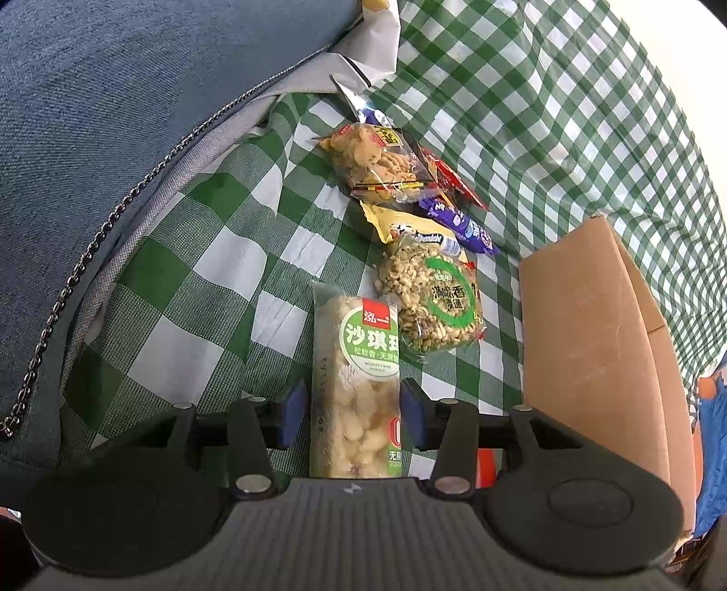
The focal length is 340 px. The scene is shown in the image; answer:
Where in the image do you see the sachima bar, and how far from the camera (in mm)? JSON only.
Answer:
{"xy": [356, 377], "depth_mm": 159}

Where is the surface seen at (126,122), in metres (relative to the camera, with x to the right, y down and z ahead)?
(-0.083, -0.066, 0.088)

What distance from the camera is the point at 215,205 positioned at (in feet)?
0.520

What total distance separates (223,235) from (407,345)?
13.3 centimetres

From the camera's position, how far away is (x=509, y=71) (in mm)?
380

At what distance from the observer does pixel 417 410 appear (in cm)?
11.2

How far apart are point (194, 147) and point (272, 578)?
216 mm

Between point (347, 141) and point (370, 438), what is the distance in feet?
0.718

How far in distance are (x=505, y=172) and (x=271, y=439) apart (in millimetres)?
557

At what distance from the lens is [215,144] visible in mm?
188

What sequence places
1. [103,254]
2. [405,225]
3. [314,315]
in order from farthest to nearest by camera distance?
[405,225] → [314,315] → [103,254]

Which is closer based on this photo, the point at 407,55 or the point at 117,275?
the point at 117,275

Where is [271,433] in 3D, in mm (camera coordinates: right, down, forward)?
(-25, 40, 97)

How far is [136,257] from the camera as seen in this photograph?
0.426 ft

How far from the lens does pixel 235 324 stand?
0.146 meters

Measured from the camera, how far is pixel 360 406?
0.503 feet

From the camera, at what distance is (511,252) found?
1.272 ft

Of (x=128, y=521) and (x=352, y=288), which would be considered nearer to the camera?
(x=128, y=521)
